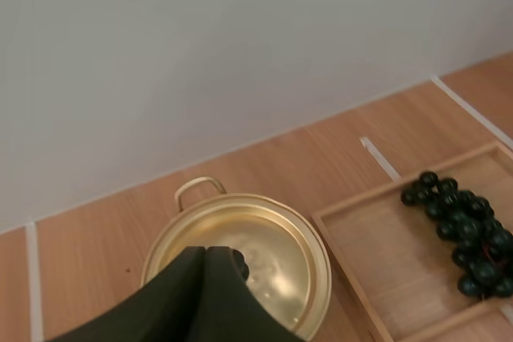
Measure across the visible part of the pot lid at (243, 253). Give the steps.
Physical size ≈ 16.6 cm
Endpoints: (166, 227), (331, 283)
Size in pixels = √((331 − 166)² + (283 − 227)²) = 174 px
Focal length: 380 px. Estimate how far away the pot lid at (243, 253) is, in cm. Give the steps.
Distance = focal length × physical size / size in pixels = 380 × 16.6 / 174 = 36.3 cm
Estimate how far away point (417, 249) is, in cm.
41.1
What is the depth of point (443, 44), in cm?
54.2
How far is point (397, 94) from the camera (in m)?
0.58
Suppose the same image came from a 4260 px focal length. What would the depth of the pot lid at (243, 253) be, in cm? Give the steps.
Distance = focal length × physical size / size in pixels = 4260 × 16.6 / 174 = 406.4 cm
